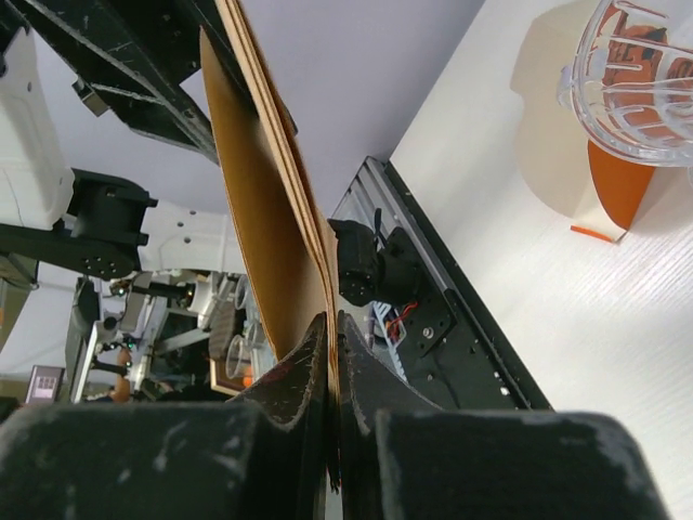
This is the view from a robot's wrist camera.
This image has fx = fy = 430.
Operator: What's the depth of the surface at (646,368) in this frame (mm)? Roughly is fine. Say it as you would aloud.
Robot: Three hundred eleven millimetres
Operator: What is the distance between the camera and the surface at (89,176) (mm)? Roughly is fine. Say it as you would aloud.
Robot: Four hundred thirty-one millimetres
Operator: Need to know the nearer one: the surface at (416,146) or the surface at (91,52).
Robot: The surface at (91,52)
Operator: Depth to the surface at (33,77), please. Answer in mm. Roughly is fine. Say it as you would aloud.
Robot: Two hundred ninety-two millimetres
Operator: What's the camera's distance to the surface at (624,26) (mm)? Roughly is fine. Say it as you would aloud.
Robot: One hundred seventy-one millimetres
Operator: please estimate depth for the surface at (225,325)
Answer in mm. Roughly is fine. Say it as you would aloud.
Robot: One thousand eight hundred forty millimetres
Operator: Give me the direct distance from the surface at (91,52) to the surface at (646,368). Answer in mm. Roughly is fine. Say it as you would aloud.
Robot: Three hundred ninety-one millimetres
